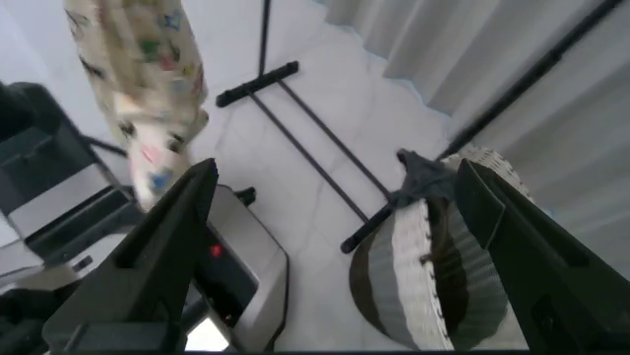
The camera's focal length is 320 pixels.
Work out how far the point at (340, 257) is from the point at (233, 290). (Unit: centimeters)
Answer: about 43.3 cm
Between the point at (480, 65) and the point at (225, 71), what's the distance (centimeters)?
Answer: about 100.4 cm
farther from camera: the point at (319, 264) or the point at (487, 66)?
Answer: the point at (487, 66)
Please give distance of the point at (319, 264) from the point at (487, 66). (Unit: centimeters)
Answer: about 95.9 cm
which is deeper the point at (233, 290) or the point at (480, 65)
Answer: the point at (480, 65)
